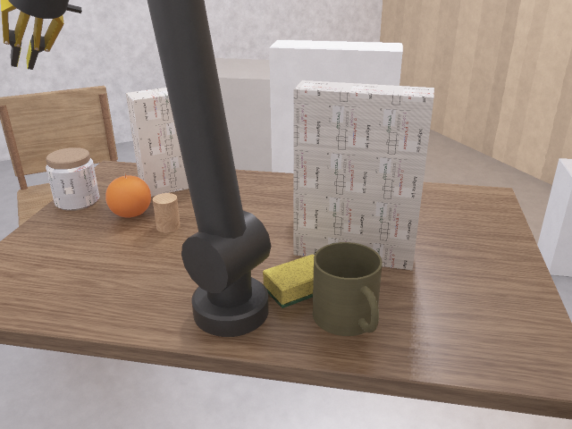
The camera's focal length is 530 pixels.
Prompt: What depth does the camera see the cylinder at 166,213 at, in millimetres?
Response: 950

Prompt: I'm trying to tell which is farther from the camera, the jar at 72,179 or point 246,261.
Response: jar at 72,179

Prompt: Of the mug at 347,295 and the box at 360,166, which lies nearer to the camera?
Response: mug

Prompt: From where this photo was taken, how far away is point 154,362, in millimetres?
Response: 711

Prompt: Does point 212,98 fall at a range of less than 800 mm from the camera?
Response: yes

Prompt: Estimate depth: point 174,92. Give it in millimetres.
Response: 606

Prompt: For the log: distance between the jar at 72,179 and the cylinder at 166,213, in millimetres?
Response: 213

